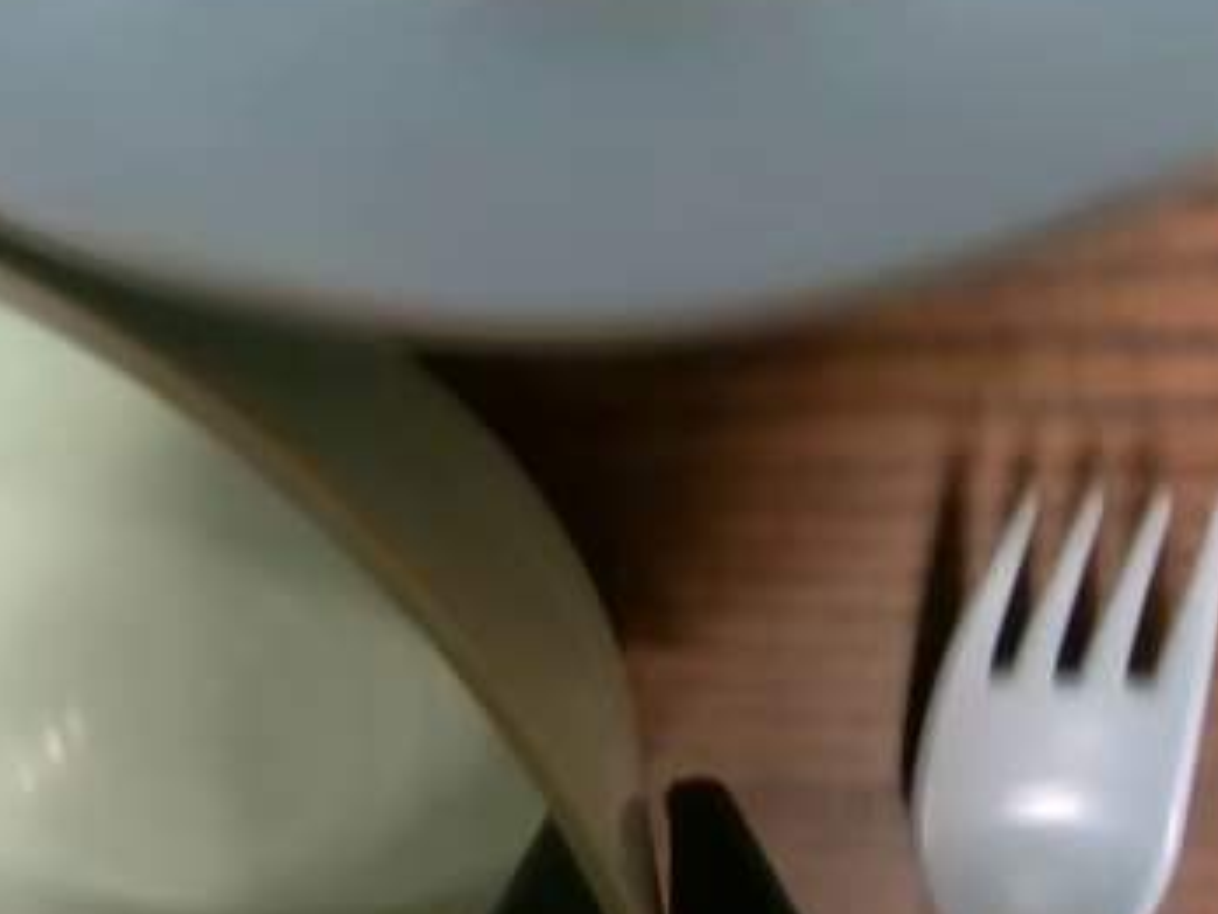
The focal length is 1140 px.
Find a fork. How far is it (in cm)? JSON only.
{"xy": [1055, 747], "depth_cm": 10.3}
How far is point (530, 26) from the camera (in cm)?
8.8
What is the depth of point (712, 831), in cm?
7.9
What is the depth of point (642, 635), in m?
0.112
